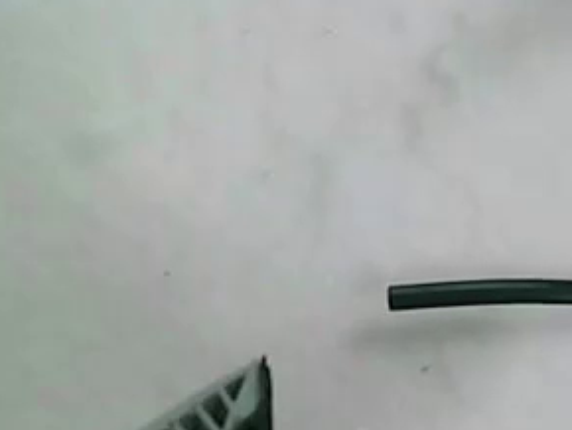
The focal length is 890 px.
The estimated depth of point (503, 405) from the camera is 0.163 meters.
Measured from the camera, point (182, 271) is 0.187 meters away.
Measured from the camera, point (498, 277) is 0.169 meters away.
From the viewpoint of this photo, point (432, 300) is 0.168 meters away.
